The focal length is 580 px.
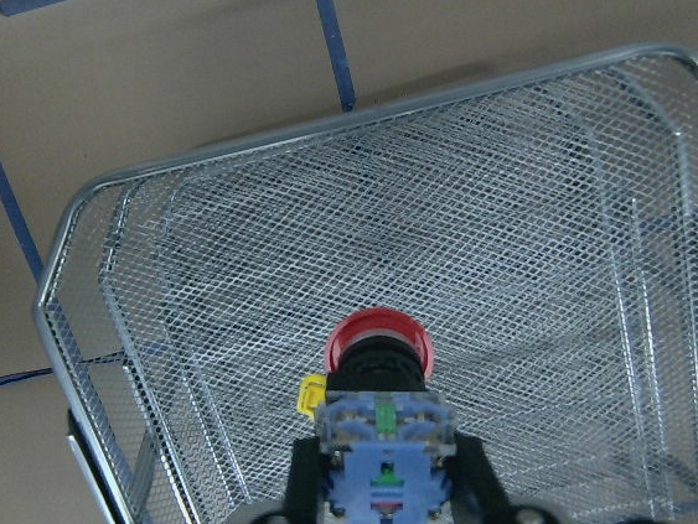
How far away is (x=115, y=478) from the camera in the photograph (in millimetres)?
235

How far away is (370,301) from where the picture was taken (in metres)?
0.394

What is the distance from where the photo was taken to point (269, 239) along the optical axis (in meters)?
0.386

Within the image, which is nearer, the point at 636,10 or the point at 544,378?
the point at 636,10

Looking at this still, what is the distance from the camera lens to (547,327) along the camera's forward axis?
1.295 feet

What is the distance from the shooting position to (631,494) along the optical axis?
0.420m

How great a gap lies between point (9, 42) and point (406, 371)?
0.337 m

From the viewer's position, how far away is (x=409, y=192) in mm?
378

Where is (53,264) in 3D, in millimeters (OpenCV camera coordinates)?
(-112, 1, 217)

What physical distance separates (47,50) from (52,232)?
11.9 centimetres

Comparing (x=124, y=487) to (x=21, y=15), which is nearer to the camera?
(x=124, y=487)

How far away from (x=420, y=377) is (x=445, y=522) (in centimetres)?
7.4

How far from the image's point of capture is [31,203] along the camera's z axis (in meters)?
0.388

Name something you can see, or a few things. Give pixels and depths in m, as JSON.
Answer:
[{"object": "button", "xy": [378, 318], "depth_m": 0.215}]

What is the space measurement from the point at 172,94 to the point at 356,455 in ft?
0.972

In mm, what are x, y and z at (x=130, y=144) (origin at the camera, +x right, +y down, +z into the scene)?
(-143, -77, 377)

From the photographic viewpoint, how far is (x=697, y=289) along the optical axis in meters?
0.264

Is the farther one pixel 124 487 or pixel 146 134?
pixel 146 134
